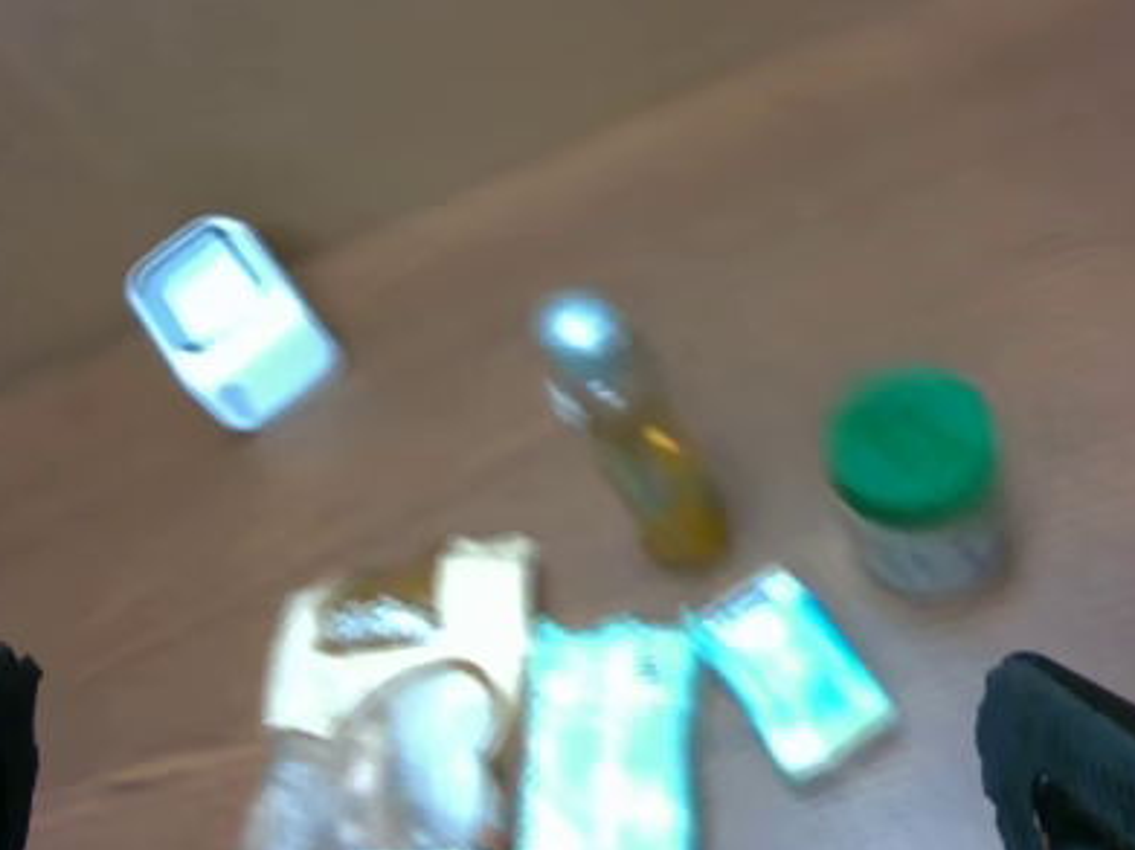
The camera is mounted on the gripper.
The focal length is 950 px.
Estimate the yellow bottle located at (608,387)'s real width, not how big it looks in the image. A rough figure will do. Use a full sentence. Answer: In reality, the yellow bottle located at (608,387) is 4 centimetres wide.
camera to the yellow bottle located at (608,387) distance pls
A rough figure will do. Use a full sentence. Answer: The camera is separated from the yellow bottle located at (608,387) by 37 centimetres.
